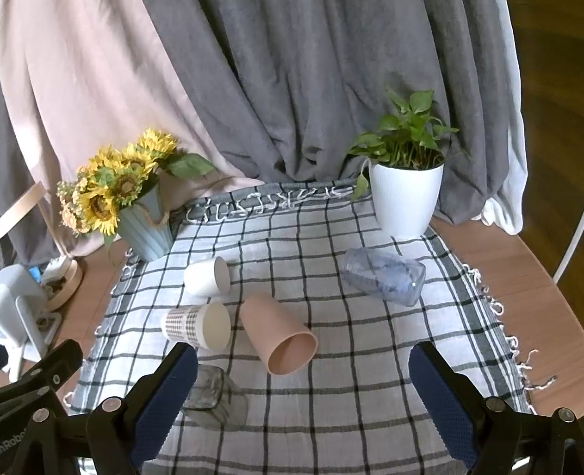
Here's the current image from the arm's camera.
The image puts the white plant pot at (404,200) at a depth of 18.3 inches.
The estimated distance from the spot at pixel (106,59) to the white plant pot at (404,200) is 27.0 inches.
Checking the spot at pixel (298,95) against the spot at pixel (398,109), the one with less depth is the spot at pixel (398,109).
